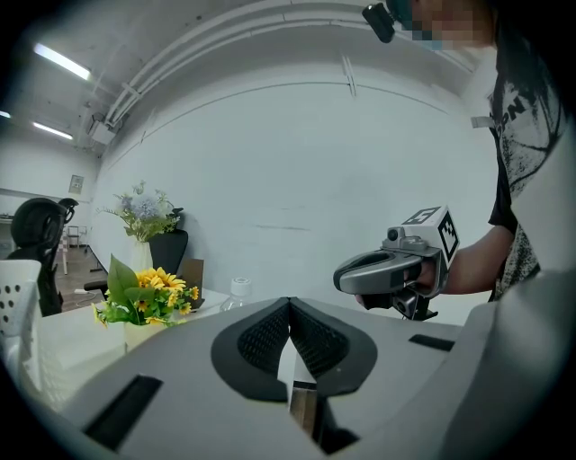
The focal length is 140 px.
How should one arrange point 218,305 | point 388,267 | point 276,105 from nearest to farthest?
point 388,267, point 218,305, point 276,105

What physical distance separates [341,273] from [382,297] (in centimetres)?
8.7

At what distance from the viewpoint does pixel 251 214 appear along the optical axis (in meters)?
0.730

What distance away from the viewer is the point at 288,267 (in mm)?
681

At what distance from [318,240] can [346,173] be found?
14.96 inches

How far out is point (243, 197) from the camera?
743 millimetres

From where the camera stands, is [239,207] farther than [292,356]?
Yes

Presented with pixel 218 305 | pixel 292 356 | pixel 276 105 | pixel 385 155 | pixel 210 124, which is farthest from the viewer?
pixel 210 124

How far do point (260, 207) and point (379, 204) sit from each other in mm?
626

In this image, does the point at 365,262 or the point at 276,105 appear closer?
the point at 365,262

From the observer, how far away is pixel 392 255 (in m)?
0.155

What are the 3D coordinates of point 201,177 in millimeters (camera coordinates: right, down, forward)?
(-600, -380, 815)

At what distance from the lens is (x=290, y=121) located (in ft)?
2.332

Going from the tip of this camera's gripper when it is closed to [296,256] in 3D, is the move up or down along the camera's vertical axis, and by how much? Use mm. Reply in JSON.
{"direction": "down", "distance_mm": 71}

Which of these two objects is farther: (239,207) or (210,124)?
(210,124)

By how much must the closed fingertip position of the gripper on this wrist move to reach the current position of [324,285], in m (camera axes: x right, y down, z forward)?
(0.176, 0.215, 0.535)

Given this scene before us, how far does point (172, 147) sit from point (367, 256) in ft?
5.319

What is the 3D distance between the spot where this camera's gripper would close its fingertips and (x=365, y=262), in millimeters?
121

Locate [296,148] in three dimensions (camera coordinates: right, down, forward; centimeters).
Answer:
(5.0, -47.3, 69.8)

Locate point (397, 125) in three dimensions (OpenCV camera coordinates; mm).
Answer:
(702, -686, 593)

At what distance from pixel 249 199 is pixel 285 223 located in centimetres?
24.7

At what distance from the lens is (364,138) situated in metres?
0.632

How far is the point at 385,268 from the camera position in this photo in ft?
0.423

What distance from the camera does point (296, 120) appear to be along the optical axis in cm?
70.4

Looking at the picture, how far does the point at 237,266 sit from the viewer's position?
0.736m

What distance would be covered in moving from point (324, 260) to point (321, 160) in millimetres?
527

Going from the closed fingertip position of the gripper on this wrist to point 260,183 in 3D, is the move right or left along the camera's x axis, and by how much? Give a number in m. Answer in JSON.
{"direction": "left", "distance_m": 0.160}
